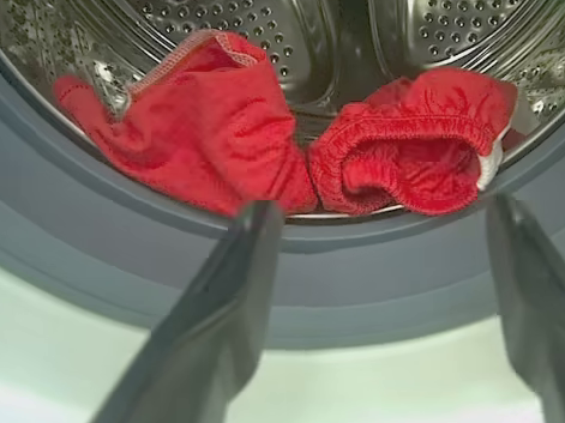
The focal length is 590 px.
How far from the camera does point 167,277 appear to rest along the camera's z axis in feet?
0.875

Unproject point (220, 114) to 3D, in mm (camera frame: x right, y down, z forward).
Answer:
(-28, -45, 277)

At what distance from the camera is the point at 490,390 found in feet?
0.913

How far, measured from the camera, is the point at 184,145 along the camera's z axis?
0.948ft

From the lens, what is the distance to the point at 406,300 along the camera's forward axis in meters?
0.257

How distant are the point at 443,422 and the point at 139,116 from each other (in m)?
0.206

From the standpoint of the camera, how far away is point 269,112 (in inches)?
11.03

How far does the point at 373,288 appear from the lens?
254mm

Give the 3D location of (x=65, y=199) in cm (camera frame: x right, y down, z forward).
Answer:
(-8.8, -0.5, 26.1)

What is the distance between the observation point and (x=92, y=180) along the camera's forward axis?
27.4 cm

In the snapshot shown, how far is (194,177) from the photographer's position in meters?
0.291

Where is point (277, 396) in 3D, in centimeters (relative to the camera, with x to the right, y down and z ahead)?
(-0.1, 9.0, 29.9)

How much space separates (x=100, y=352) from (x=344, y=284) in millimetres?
115

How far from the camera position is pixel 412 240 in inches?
10.11

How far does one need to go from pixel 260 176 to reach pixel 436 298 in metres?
0.098
